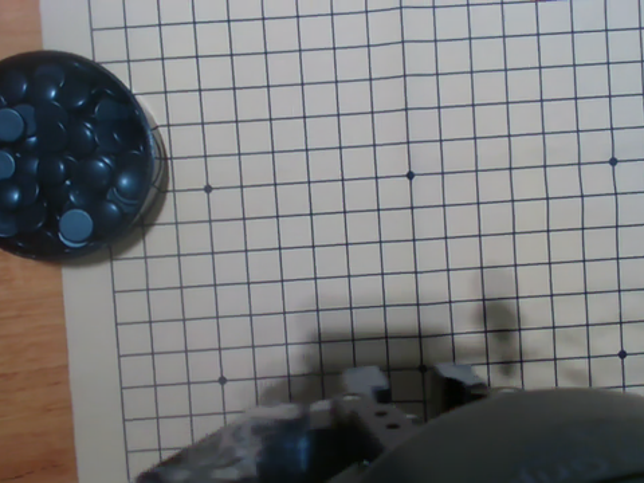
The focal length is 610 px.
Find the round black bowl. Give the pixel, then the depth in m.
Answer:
[52, 153], 0.381 m

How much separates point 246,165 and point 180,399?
17.1 centimetres

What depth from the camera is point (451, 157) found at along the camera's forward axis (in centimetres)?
42.8

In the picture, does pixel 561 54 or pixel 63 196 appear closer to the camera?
pixel 63 196

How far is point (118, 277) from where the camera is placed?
423mm

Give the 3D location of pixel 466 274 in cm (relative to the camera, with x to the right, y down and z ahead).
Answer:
(10.2, 2.3, 43.1)

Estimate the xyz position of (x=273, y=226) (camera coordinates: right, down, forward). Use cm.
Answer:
(-3.4, -1.1, 42.6)

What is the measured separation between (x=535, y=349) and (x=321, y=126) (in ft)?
0.715

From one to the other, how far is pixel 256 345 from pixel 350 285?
79 millimetres

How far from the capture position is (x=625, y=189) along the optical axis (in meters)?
0.433

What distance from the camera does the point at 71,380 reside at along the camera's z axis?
0.424m

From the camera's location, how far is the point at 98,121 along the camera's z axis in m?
0.382

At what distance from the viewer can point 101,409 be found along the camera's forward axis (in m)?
0.426

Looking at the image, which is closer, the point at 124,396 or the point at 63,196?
the point at 63,196

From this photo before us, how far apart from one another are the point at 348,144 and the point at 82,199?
0.181m

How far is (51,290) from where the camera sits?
1.385 ft

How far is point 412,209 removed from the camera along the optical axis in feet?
1.405
